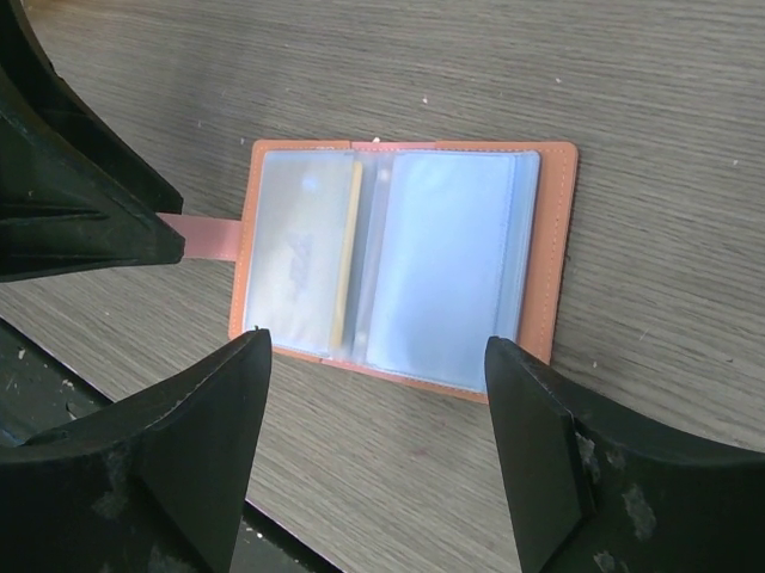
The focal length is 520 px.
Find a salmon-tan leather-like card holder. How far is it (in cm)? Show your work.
Pixel: (399, 238)
Endpoints: (369, 373), (401, 143)
Size in the image = √((401 - 369)² + (373 - 143)²) = 232 px
Real size ≈ 10.2 cm
Distance from the camera = focal length × real size / size in the image = 520 × 10.2 / 232 = 22.9 cm
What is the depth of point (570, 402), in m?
0.093
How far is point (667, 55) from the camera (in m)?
0.186
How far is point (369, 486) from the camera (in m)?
0.233
